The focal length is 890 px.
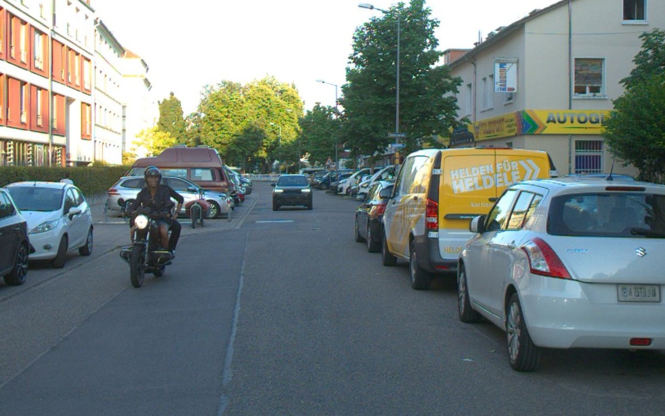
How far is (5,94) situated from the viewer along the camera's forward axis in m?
49.6

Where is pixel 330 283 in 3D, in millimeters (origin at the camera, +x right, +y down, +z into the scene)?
(-39, 1007, 12608)

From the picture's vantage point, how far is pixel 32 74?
54905 mm

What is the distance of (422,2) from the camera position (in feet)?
141

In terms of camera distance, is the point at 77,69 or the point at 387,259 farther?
the point at 77,69

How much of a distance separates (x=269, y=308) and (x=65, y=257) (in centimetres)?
698

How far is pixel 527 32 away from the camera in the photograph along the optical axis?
3946cm

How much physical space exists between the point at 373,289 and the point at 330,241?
8480 millimetres

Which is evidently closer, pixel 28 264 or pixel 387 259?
pixel 28 264

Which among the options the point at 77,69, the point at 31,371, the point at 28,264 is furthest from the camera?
the point at 77,69

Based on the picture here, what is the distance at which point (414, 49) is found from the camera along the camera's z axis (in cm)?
4101

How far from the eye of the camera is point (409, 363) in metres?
7.25

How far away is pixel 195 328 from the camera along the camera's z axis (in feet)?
29.1

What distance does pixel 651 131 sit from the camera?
12463 mm

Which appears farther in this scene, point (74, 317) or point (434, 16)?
point (434, 16)

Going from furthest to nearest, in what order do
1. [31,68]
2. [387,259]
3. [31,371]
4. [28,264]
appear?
[31,68] → [387,259] → [28,264] → [31,371]

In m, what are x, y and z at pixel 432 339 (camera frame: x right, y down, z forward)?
(0.93, 1.16, 8.38)

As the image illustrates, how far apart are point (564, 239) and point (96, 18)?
7109cm

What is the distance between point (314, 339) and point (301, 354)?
27.1 inches

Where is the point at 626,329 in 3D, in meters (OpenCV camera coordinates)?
(2.18, 0.85, 6.66)

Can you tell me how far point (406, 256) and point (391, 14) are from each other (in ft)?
89.5

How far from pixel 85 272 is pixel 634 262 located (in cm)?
1099

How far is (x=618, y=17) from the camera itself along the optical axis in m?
39.7
